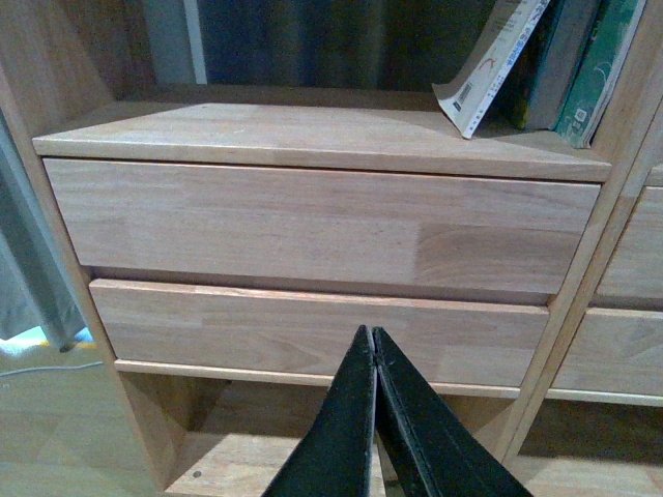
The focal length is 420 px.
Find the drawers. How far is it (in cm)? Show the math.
Location: (312, 222)
Opposite edges: (63, 217), (577, 245)
Span in pixels = √((577 - 63)² + (245 - 217)²) = 515 px
Actual span ≈ 54.5 cm
Distance = focal length · actual span / span in pixels = 420 · 54.5 / 515 = 44.4 cm
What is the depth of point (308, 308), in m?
0.49
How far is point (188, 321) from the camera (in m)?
0.52
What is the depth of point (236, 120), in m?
0.47
